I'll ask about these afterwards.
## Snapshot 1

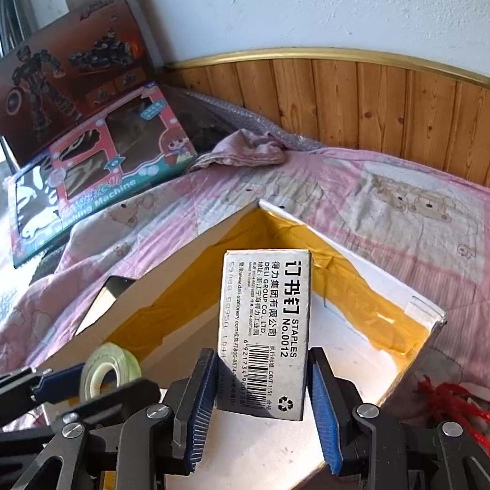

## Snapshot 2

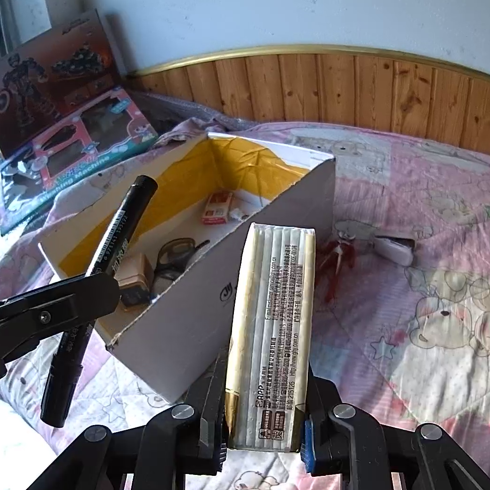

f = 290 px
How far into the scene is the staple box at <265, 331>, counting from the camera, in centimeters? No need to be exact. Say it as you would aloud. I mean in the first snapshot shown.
Eleven centimetres.

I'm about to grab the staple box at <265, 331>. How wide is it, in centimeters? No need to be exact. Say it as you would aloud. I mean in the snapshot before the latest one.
Four centimetres.

